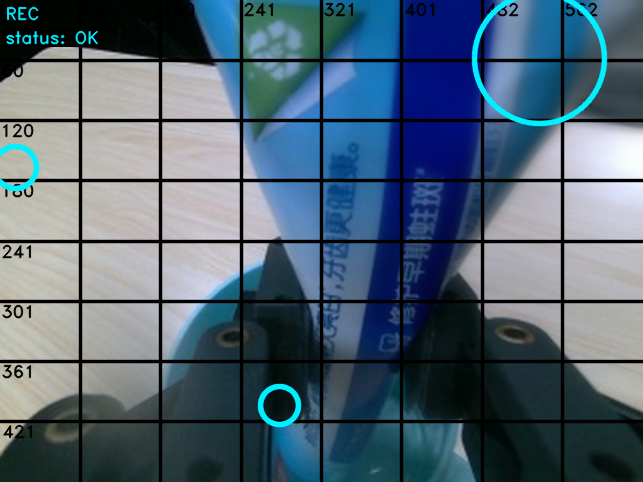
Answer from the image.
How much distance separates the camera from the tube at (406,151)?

5 centimetres

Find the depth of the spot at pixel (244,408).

6 centimetres

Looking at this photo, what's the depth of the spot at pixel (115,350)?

26 centimetres

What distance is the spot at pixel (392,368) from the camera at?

8 centimetres

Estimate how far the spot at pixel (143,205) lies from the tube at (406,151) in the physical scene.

31 centimetres

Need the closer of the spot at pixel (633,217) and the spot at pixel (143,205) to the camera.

the spot at pixel (633,217)

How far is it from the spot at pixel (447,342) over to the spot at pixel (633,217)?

22 centimetres

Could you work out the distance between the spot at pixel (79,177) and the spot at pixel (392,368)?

37 centimetres

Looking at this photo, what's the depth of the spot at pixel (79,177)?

37 centimetres

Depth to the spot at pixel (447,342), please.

8 centimetres

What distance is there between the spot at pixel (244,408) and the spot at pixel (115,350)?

24 centimetres

